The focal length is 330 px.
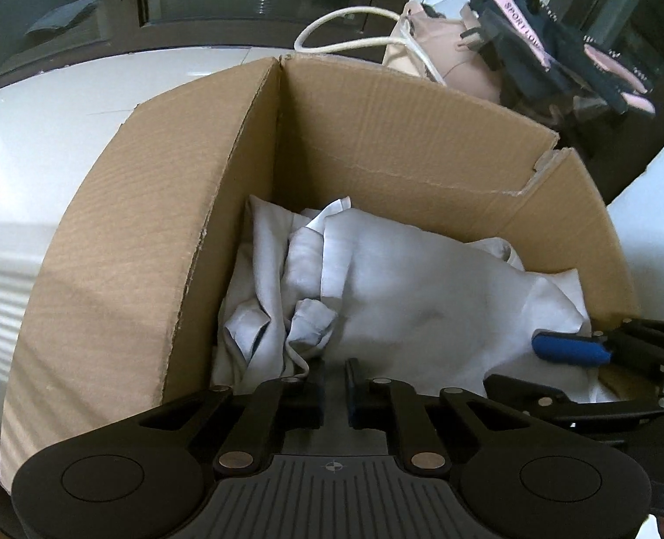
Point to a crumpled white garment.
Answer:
(407,298)

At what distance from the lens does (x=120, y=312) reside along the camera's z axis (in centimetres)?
9.8

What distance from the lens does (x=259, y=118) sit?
6.86 inches

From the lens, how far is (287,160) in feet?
0.89

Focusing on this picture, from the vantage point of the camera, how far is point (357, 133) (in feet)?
0.81

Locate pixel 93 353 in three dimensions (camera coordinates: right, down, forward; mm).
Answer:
(-85, 29, 91)

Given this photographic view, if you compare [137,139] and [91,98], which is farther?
[91,98]

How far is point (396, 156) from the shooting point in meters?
0.26

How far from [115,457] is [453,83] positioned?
353 millimetres

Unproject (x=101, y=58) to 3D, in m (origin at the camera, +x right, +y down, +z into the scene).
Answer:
(-0.587, -0.543, 0.537)

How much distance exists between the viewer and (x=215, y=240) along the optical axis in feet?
0.41

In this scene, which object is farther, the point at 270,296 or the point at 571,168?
the point at 571,168

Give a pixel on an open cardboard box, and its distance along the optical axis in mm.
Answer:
[381,127], 242 mm

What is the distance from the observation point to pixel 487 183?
27.4cm

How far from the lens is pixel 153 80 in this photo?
49.3cm

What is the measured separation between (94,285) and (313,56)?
203 millimetres

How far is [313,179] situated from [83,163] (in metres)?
0.39

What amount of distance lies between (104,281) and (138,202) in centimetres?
4.1

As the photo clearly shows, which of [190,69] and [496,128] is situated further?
[190,69]
